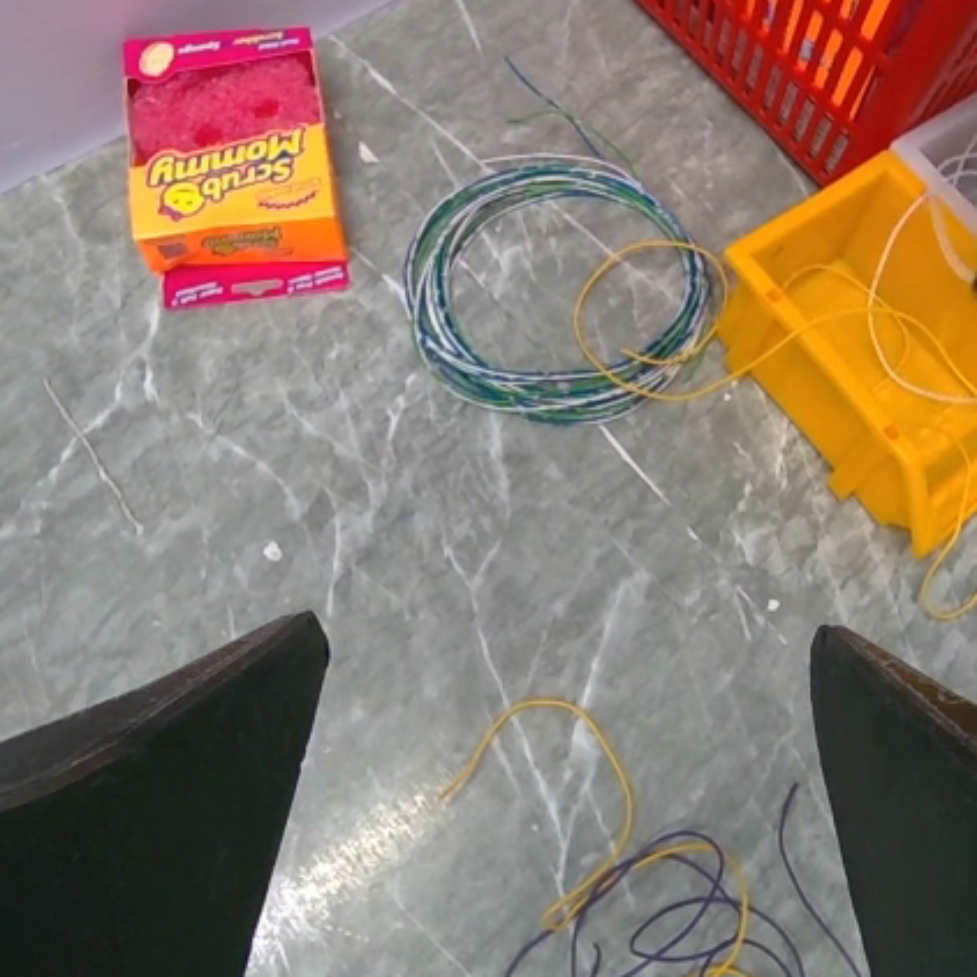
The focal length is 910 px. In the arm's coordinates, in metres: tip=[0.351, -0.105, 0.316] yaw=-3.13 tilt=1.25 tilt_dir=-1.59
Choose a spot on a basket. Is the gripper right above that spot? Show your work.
Basket: at (841, 61)
Going straight down, the gripper lands at: (534, 801)
Offset right in the image ≈ 0.147 m
Offset up in the image ≈ 0.366 m
Image right, in the arm's axes = (cos(yaw), sin(yaw)) = (cos(-3.13), sin(-3.13)) = (-1.000, -0.012)
Image up, in the arm's axes = (-sin(yaw), cos(yaw)) = (0.012, -1.000)
Move = offset right * image right + offset up * image up = 0.147 * (-1.000, -0.012) + 0.366 * (0.012, -1.000) = (-0.143, -0.368) m
New position = tip + move = (0.351, -0.105) + (-0.143, -0.368) = (0.208, -0.473) m
Distance to move = sqrt((-0.143)^2 + (-0.368)^2) = 0.395 m
Lined up (within 0.02 m)? 0.395 >= 0.02, so no
